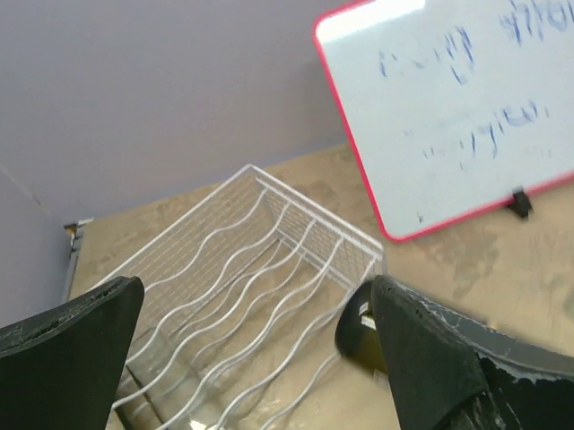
What depth would a depth sensor at the camera report for pixel (57, 47)? Tell me briefly. Answer: About 20 inches from the camera.
Let me check the distance from pixel (308, 251) to pixel (297, 311). Tell me briefly. Answer: 3 inches or so.
Which is farther from the spot the photo was taken from, pixel (308, 251) or pixel (541, 314)? Answer in a sentence. Answer: I think pixel (308, 251).
what depth is pixel (263, 44) at
Tell me briefly. Answer: Depth: 21 inches.
Camera distance of pixel (297, 311)? Tell me briefly. Answer: Around 19 inches.
Which is nearest the camera out of pixel (173, 374) and pixel (164, 206)? Tell me briefly. Answer: Pixel (173, 374), by the look of it.
